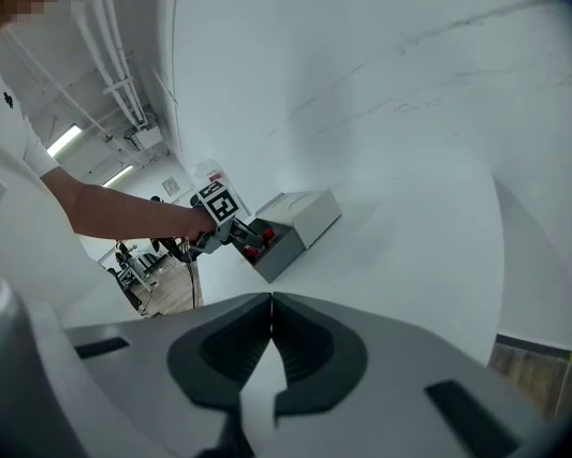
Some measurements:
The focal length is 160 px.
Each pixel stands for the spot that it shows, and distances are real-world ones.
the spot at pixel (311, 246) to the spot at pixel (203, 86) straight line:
1100 millimetres
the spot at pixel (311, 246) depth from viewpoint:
344 millimetres
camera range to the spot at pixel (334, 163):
510 millimetres
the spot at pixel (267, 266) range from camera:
295 millimetres
